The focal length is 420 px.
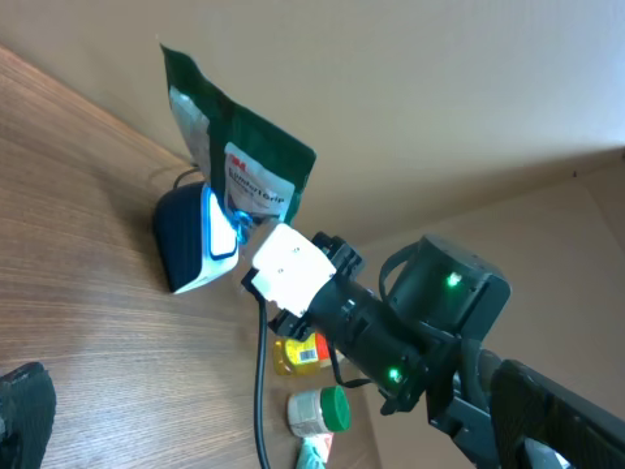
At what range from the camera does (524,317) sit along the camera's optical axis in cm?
99.8

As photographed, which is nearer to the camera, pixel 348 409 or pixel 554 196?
pixel 348 409

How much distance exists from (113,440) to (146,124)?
35.2 centimetres

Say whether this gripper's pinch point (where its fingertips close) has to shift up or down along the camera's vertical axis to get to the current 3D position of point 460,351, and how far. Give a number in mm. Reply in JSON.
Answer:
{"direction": "down", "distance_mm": 50}

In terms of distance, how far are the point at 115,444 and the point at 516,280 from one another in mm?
929

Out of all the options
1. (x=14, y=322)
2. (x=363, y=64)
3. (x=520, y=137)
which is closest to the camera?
(x=14, y=322)

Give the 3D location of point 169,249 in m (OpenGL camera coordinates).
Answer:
(-0.162, -0.017, -0.467)

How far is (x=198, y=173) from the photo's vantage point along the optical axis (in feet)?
2.021

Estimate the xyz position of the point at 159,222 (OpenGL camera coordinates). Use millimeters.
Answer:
(-176, 14, -472)

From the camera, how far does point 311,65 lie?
19.13 inches

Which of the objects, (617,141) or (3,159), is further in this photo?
(617,141)

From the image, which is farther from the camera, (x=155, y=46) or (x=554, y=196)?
(x=554, y=196)

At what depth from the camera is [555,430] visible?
0.070 meters

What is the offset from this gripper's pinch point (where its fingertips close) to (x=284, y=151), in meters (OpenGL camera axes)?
(-0.010, 0.092, -0.201)

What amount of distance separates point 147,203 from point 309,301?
0.813 ft

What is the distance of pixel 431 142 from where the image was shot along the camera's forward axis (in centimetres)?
72.4

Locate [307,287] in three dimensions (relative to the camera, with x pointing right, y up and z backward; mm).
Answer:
(-5, -43, -347)

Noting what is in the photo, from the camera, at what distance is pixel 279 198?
1.066 feet

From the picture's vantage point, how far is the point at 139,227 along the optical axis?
0.456 meters

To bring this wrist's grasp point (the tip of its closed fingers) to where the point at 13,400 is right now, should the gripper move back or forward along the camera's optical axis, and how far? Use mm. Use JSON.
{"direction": "back", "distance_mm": 21}

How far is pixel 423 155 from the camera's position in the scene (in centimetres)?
75.7

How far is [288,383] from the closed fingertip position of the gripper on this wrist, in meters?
0.624

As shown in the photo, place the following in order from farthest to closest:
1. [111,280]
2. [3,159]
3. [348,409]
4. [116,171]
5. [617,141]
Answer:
1. [617,141]
2. [348,409]
3. [116,171]
4. [111,280]
5. [3,159]

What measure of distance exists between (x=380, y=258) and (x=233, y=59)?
75.9cm

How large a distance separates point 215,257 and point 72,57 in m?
0.245

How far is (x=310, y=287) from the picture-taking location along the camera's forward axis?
34.9 cm

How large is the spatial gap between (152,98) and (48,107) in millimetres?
114
